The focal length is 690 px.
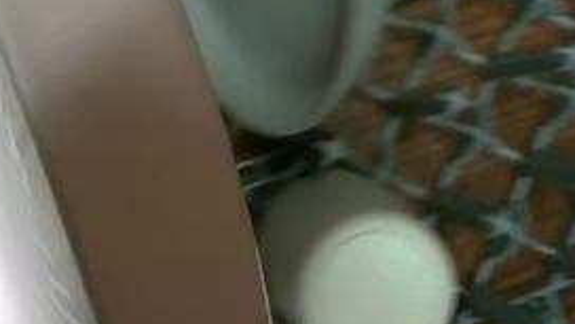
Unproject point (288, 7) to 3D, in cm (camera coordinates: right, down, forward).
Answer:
(0.0, -5.3, 23.1)

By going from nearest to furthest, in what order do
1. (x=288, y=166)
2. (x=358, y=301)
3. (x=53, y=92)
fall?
(x=53, y=92), (x=358, y=301), (x=288, y=166)

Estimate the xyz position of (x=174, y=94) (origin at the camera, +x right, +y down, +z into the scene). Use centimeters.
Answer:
(-1.1, -0.6, 6.3)

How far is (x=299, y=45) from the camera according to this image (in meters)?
0.228

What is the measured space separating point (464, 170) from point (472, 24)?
76 mm

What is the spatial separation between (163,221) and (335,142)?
0.951 feet

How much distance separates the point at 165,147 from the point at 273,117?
0.177m

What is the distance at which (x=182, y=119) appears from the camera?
2.51 inches

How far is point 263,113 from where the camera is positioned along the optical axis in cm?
24.5

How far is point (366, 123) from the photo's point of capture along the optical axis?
35.3cm

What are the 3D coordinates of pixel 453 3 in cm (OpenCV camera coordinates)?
(8.5, -8.2, 35.6)

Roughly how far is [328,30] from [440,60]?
0.541 feet

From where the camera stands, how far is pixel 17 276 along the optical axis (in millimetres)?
187

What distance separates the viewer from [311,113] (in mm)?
218

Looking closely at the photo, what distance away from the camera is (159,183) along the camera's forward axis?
62 mm

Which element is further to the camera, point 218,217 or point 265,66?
point 265,66

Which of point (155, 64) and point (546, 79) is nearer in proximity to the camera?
point (155, 64)

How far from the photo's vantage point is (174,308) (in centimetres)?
6.3

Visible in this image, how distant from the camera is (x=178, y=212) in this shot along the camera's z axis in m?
0.063

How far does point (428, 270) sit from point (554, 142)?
153 mm

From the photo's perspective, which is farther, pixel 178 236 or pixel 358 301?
pixel 358 301

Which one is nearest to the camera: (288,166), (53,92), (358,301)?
(53,92)

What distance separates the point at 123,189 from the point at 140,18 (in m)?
0.016
